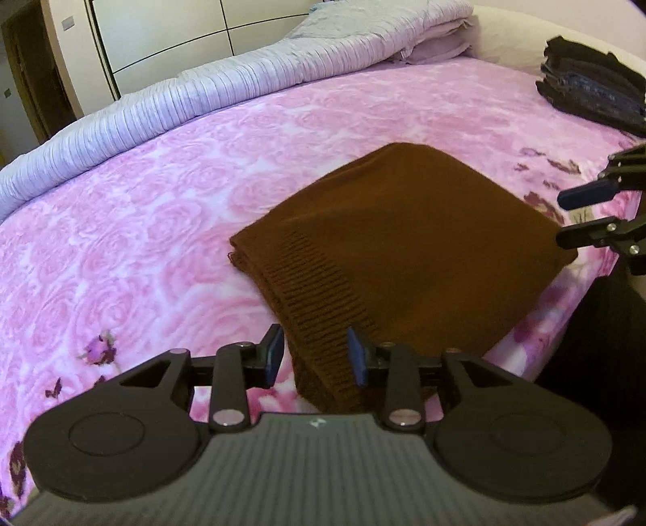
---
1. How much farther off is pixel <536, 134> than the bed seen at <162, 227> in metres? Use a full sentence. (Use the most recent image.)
The camera's distance to pixel <536, 134> is greater than its distance to the bed seen at <162, 227> by 0.056 metres.
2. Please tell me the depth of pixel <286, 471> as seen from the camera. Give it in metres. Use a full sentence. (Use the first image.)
The camera is separated from pixel <286, 471> by 0.044 metres.
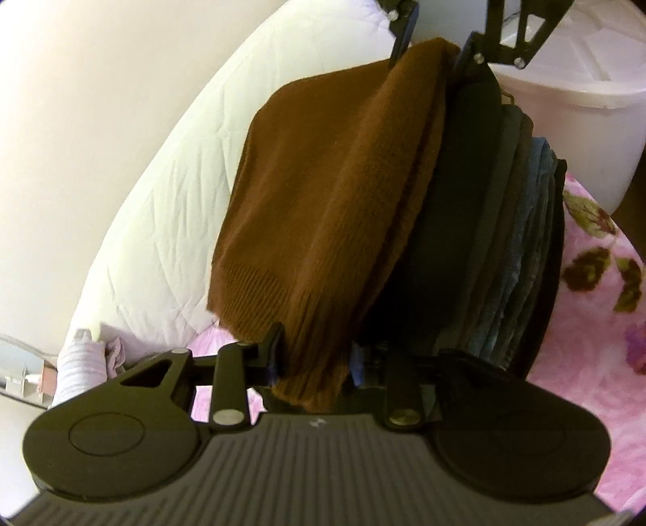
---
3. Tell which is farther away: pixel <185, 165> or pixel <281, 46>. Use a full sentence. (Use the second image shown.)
Of the two, pixel <185, 165> and pixel <281, 46>, the farther is pixel <185, 165>.
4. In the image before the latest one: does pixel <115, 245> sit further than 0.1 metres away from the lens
yes
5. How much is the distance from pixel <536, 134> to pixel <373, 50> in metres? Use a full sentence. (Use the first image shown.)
The estimated distance from pixel <373, 50> to pixel <536, 134> is 0.614 metres.
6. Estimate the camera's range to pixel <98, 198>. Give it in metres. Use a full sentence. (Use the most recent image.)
The depth of pixel <98, 198> is 0.551 metres.
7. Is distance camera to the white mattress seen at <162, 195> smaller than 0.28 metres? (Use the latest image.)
no
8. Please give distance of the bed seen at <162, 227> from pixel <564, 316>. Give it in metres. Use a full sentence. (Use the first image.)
In the real scene, the bed seen at <162, 227> and pixel <564, 316> are separated by 0.459 metres, point to point.
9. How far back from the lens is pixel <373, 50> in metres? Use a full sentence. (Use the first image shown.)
Seen from the camera, pixel <373, 50> lies at a depth of 0.787 metres.
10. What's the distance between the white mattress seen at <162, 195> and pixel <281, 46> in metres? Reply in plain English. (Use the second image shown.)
Straight-line distance, the white mattress seen at <162, 195> to pixel <281, 46>: 0.297 metres.
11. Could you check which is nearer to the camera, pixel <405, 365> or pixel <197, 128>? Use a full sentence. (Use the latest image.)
Between pixel <405, 365> and pixel <197, 128>, the lens is nearest to pixel <405, 365>.
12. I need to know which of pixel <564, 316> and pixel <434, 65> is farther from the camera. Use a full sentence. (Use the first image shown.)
Comparing pixel <434, 65> and pixel <564, 316>, the more distant object is pixel <434, 65>.
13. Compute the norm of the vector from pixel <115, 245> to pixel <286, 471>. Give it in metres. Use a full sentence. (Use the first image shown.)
Going straight from pixel <115, 245> to pixel <286, 471> covers 0.420 metres.
